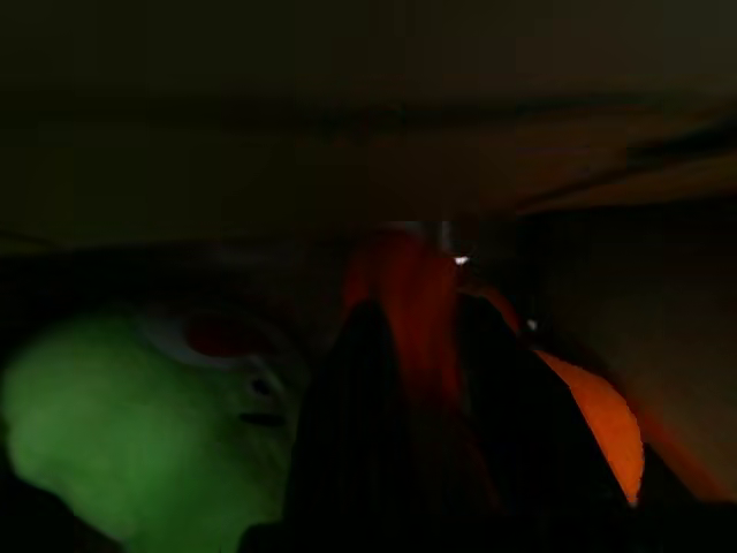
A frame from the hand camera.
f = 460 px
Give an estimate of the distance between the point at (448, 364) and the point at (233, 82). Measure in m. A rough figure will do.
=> 0.08m.
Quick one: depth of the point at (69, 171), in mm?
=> 61mm.
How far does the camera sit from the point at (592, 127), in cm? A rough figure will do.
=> 6cm.
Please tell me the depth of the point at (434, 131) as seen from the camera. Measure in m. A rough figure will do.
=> 0.06m.
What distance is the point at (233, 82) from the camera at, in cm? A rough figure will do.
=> 4cm.
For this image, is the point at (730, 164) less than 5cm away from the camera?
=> No.
